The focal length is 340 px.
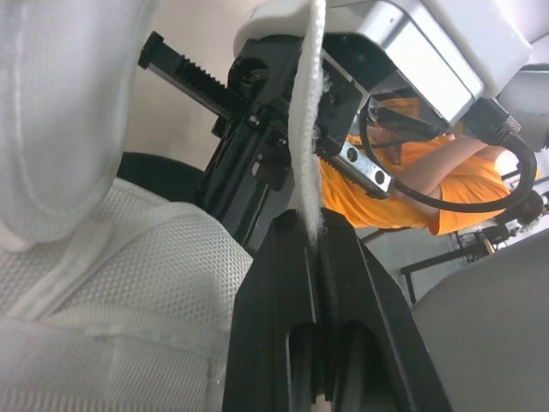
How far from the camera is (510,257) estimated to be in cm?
26.2

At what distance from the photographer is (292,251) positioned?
2.66 inches

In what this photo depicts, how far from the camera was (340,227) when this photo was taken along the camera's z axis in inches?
2.92

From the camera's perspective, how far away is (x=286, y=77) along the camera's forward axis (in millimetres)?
113

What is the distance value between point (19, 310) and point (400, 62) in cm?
10.4

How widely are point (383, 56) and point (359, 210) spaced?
0.877m

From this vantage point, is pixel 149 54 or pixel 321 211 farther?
pixel 149 54

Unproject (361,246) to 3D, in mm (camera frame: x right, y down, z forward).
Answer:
(18, 9, 71)

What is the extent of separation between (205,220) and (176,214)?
0.036ft

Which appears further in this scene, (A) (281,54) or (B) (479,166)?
(B) (479,166)

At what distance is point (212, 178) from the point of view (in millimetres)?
126

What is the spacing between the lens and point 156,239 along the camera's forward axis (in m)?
0.095

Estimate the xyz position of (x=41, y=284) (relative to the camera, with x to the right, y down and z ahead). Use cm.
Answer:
(-5.2, 1.8, 7.4)

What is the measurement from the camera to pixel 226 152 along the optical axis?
126 mm

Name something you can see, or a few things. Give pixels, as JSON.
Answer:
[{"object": "white strap", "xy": [307, 163]}]

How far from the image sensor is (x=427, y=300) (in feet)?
0.959

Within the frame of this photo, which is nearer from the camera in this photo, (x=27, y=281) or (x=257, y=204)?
(x=27, y=281)

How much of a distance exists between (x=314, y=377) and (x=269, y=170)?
0.077 meters
